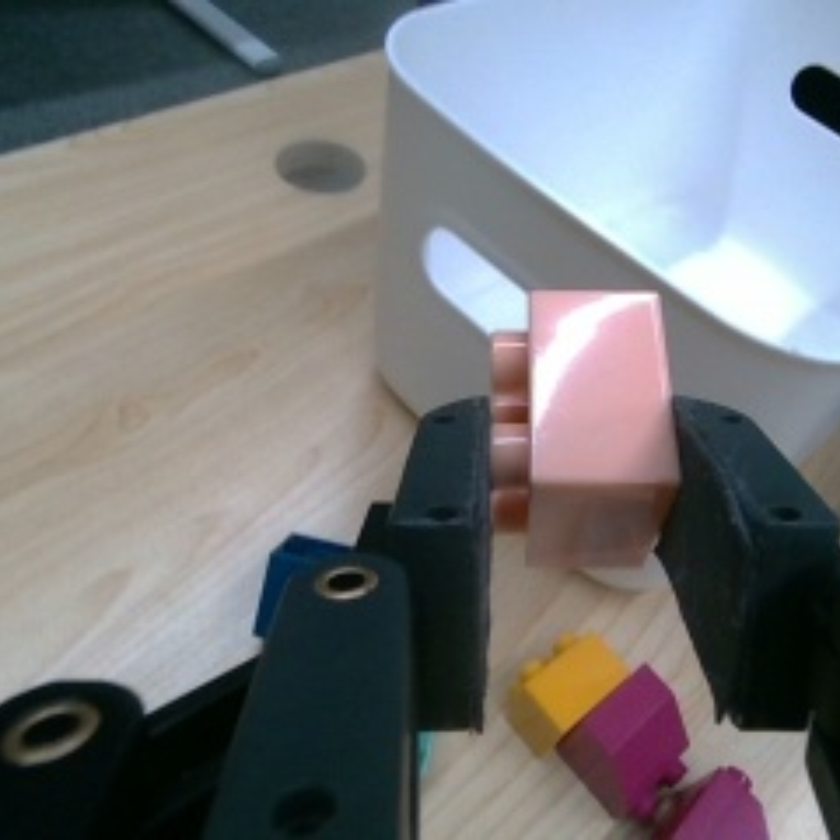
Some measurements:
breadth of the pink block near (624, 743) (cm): 4.0
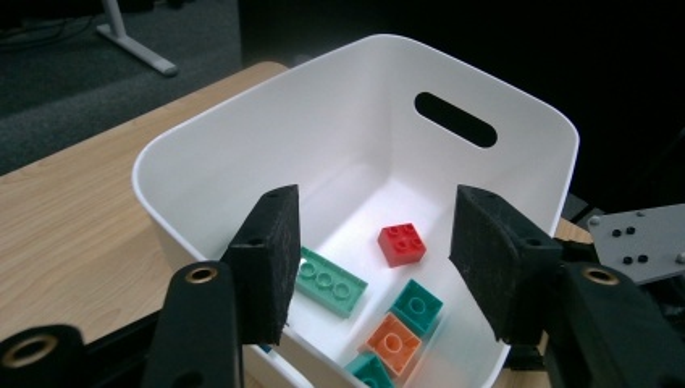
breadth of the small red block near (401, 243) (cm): 3.5
